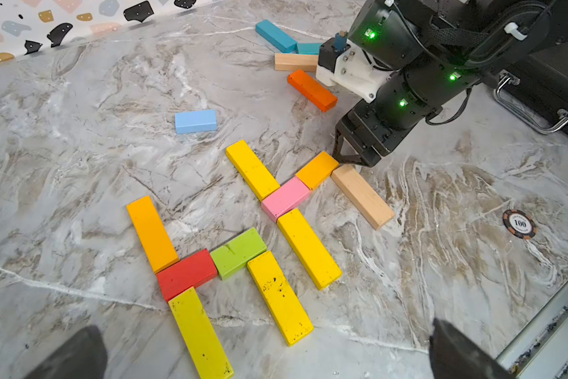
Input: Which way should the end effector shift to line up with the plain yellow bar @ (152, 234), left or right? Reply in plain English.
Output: With the gripper as reference, the plain yellow bar @ (152, 234) sits to the left.
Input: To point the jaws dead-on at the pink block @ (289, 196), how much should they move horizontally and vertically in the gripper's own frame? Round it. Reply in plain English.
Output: The in-plane displacement from the gripper axis to the pink block @ (289, 196) amounts to 1 inch right and 6 inches down.
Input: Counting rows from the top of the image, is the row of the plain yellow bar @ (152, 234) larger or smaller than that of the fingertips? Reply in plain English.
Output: The row number is smaller for the plain yellow bar @ (152, 234).
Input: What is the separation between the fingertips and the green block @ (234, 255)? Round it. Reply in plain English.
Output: Straight-line range from the fingertips to the green block @ (234, 255): 11 inches.
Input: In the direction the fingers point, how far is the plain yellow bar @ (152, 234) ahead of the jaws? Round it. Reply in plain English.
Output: Looking down the gripper's axis, the fingertips are behind the plain yellow bar @ (152, 234) by 9 inches.
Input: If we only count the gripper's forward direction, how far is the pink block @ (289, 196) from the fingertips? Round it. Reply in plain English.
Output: Counting only the direction the gripper points, the pink block @ (289, 196) is ahead of the jaw tips by 11 inches.
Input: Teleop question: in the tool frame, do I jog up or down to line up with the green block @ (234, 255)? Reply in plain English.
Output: For pointing at the green block @ (234, 255), the required vertical shift in gripper coordinates is down.
